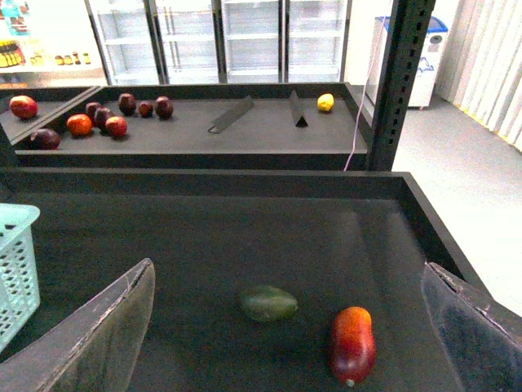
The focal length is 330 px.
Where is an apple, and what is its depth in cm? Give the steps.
Pixel: (22, 105)
Endpoints: (23, 95), (23, 118)
Apparent size = 118 − 95 = 23 px
Real size ≈ 10.1 cm
Depth = focal length × real size / apparent size = 330 × 10.1 / 23 = 144.9 cm
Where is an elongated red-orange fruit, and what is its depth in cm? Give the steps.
Pixel: (354, 353)
Endpoints: (331, 346), (375, 346)
Apparent size = 375 − 331 = 44 px
Real size ≈ 6.2 cm
Depth = focal length × real size / apparent size = 330 × 6.2 / 44 = 46.5 cm
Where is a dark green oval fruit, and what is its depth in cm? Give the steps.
Pixel: (265, 302)
Endpoints: (241, 307), (295, 298)
Apparent size = √((295 − 241)² + (307 − 298)²) = 55 px
Real size ≈ 8.9 cm
Depth = focal length × real size / apparent size = 330 × 8.9 / 55 = 53.4 cm
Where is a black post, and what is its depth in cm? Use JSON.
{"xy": [410, 15], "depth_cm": 63.9}
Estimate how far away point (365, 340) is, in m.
0.462
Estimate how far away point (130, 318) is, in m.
0.082
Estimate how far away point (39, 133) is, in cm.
109.9
